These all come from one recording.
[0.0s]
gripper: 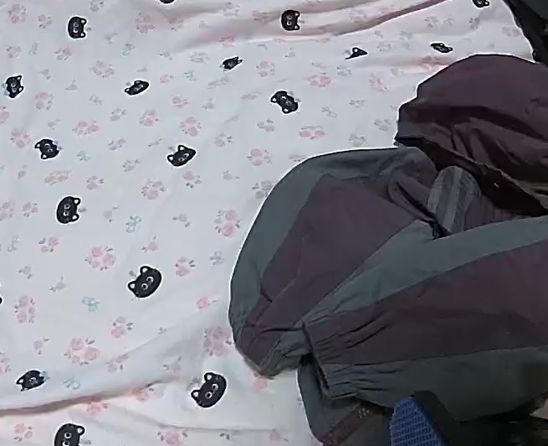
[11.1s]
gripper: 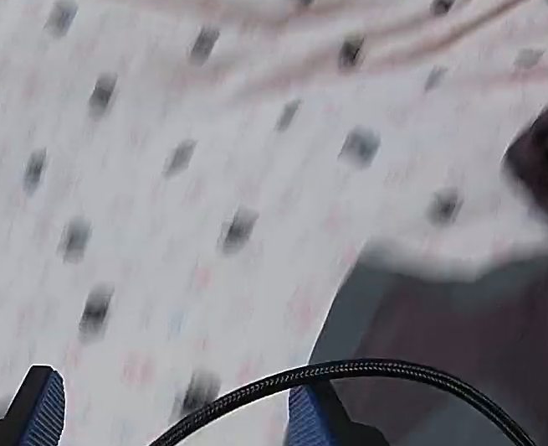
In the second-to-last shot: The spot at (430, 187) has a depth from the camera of 19.6 in.
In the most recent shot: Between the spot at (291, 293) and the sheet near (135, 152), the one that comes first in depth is the spot at (291, 293).
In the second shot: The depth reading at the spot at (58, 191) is 21.0 in.
